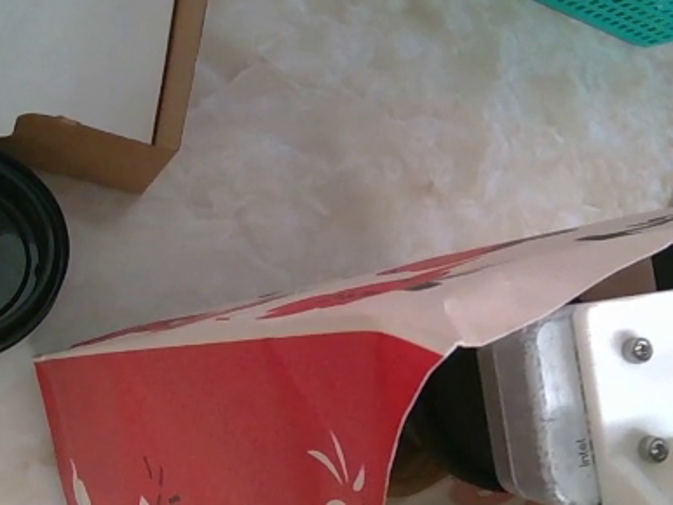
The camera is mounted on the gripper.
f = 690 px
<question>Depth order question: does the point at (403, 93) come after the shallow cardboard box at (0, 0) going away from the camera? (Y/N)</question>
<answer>Y</answer>
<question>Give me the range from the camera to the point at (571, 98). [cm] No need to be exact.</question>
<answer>About 55 cm</answer>
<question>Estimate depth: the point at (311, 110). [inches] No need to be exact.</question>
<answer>About 16 in</answer>
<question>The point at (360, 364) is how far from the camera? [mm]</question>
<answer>About 90 mm</answer>
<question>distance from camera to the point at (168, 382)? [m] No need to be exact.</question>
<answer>About 0.15 m</answer>
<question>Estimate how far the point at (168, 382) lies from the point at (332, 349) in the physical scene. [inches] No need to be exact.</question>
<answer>About 3 in</answer>
